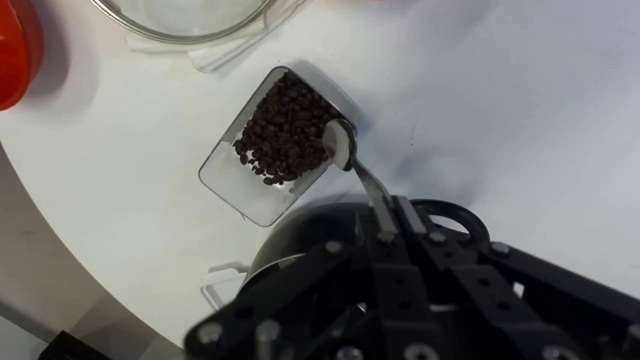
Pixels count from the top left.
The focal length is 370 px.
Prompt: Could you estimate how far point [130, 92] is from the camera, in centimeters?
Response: 40.1cm.

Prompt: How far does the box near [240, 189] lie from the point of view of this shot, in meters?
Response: 0.432m from the camera.

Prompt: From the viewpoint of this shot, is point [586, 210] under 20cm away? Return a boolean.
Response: false

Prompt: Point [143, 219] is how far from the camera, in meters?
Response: Roughly 0.490m.

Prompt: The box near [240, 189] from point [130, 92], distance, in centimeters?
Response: Straight line: 15.9cm.

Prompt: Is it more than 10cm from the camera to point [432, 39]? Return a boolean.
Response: true

